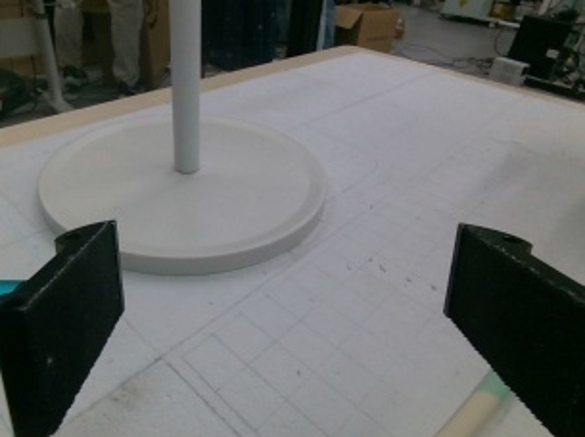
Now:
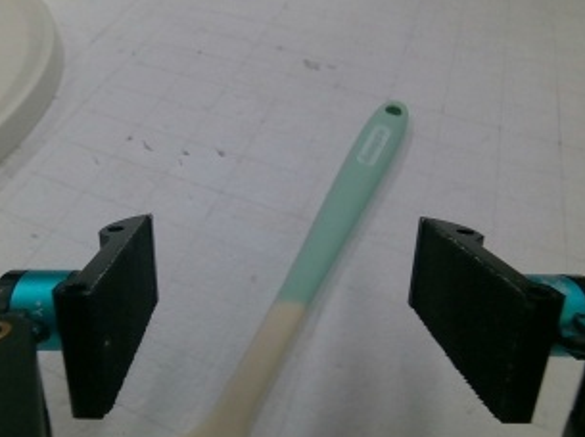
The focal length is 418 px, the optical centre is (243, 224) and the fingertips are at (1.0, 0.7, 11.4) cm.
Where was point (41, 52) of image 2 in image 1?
[319, 191]
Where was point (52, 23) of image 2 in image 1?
[324, 175]
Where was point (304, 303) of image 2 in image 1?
[498, 397]
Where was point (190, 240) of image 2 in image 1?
[413, 335]
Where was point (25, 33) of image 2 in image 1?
[308, 177]
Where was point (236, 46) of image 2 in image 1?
[445, 221]
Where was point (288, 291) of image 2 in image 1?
[485, 386]
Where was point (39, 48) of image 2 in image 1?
[318, 189]
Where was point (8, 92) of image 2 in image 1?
[300, 211]
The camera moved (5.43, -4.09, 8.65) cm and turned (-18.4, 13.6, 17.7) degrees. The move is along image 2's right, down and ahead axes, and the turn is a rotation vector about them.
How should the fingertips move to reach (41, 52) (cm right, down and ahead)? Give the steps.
Match in image 1: (319, 191)
Lens distortion: small
With the camera's turn undone = (319, 191) rotated by (18.4, -13.6, -17.7) degrees = (185, 42)
Disparity in x = 185 - 41 = 144 px
Pixels from centre = 185 - 243 = -58 px
Depth = (focal length * move right - pixels from centre * move ahead) / disparity = (418 * 5.43 - (-58) * 8.65) / 144 = (2269.74 - (-501.7)) / 144 = 2771.44 / 144 = 19.2 cm
Right of the camera ≈ -9.4 cm
Down from the camera ≈ -8.0 cm
From the fingertips = (right, down, depth) - fingertips = (-9.4, -8.0, 19.2) - (1.0, 0.7, 11.4) = (-10.4, -8.7, 7.8) cm
Between the fingers? no
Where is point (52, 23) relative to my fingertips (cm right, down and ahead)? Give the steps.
Match in image 1: (324, 175)
Lens distortion: small
With the camera's turn undone = (324, 175) rotated by (18.4, -13.6, -17.7) degrees = (185, 22)
Disparity in x = 185 - 52 = 133 px
Pixels from centre = 185 - 243 = -58 px
Depth = (focal length * move right - pixels from centre * move ahead) / disparity = (418 * 5.43 - (-58) * 8.65) / 133 = (2269.74 - (-501.7)) / 133 = 2771.44 / 133 = 20.8 cm
Right of the camera = (x - centre x) * depth / focal length = (52 - 243) * 20.8 / 418 = -9.5 cm
Down from the camera = (y - centre y) * depth / focal length = (23 - 224) * 20.8 / 418 = -10.0 cm
From the fingertips = (right, down, depth) - fingertips = (-9.5, -10.0, 20.8) - (1.0, 0.7, 11.4) = (-10.5, -10.7, 9.4) cm
Between the fingers? no
